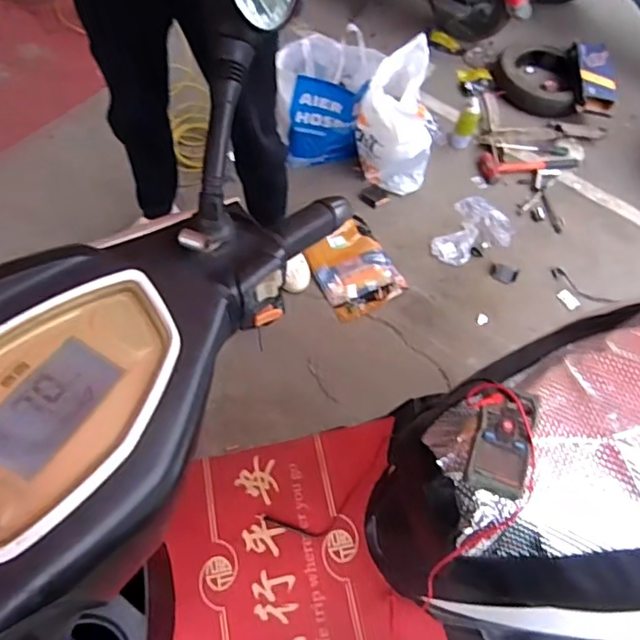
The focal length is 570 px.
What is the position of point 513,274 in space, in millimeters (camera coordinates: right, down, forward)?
(559, -131, 1643)

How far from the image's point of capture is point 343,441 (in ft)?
3.213

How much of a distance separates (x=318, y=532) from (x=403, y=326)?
0.728 meters

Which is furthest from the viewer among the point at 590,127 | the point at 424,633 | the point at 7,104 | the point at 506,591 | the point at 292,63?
the point at 590,127

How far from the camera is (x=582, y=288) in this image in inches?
64.36

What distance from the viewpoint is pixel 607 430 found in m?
0.614

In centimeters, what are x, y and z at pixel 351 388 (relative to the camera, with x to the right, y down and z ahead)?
(8.1, 17.5, 146.3)

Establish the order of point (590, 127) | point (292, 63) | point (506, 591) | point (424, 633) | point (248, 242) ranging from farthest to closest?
point (590, 127), point (292, 63), point (424, 633), point (506, 591), point (248, 242)

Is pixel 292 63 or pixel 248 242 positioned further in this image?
pixel 292 63

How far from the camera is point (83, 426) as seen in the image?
1.067 ft

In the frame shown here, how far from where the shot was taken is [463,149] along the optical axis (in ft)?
5.870

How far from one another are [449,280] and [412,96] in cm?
50.9

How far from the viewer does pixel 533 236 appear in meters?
1.693

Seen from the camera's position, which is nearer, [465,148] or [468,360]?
[468,360]

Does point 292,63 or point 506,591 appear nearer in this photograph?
point 506,591

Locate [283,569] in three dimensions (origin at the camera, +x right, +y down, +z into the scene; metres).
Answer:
(-0.056, 0.389, 0.888)

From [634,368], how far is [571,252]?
1.132m

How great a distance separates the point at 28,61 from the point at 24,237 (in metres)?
0.552

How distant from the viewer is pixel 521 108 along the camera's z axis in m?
1.927

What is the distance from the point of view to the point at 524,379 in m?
0.657

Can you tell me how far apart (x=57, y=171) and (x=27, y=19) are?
532 millimetres

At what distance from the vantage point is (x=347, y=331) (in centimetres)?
150.9

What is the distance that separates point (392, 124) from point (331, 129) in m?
0.192
